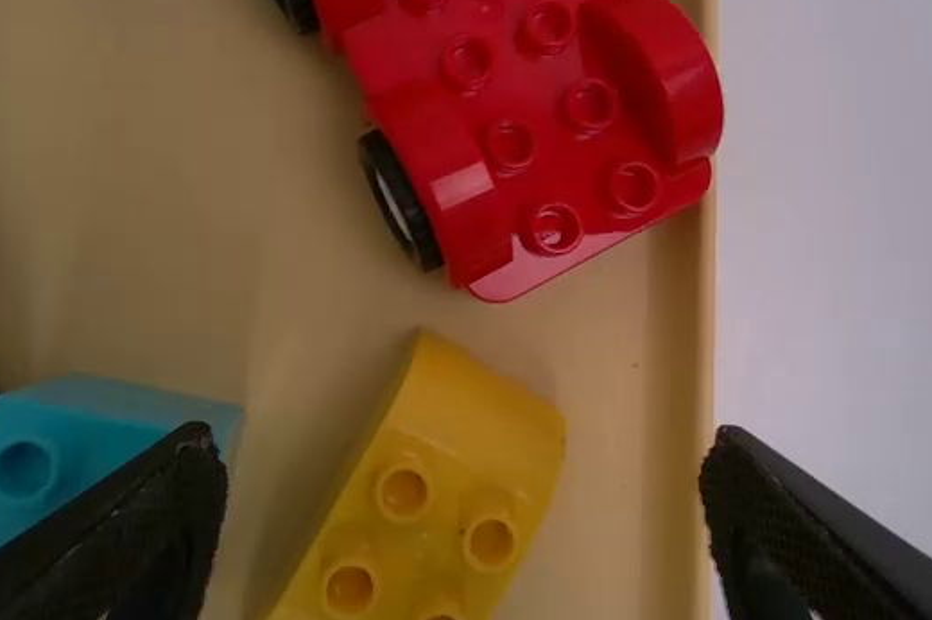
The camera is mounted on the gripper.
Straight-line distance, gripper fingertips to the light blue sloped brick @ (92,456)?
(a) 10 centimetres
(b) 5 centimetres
(b)
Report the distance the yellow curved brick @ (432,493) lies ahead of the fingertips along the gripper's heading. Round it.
1 centimetre
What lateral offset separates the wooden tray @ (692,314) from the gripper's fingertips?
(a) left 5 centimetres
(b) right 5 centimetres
(b)
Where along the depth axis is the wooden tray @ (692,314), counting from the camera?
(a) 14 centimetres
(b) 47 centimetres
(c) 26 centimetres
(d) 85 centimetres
(a)
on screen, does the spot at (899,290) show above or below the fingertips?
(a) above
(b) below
(a)
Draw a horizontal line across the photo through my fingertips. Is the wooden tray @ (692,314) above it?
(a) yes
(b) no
(a)
